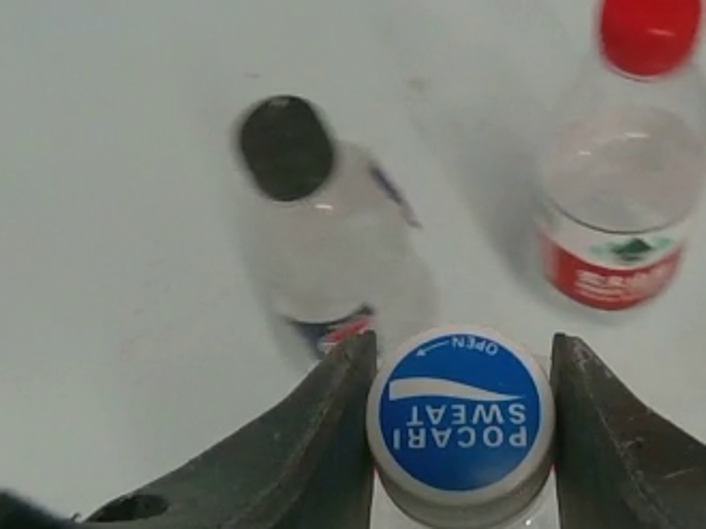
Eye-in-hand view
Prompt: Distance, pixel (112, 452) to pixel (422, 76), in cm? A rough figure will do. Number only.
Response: 26

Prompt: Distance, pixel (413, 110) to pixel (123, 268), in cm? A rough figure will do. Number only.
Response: 18

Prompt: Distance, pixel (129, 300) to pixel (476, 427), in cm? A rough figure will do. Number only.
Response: 35

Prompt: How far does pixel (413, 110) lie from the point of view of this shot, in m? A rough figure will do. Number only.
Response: 0.47

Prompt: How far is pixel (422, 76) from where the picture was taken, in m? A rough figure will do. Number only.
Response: 0.48

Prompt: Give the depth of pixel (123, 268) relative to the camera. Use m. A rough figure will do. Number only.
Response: 0.46

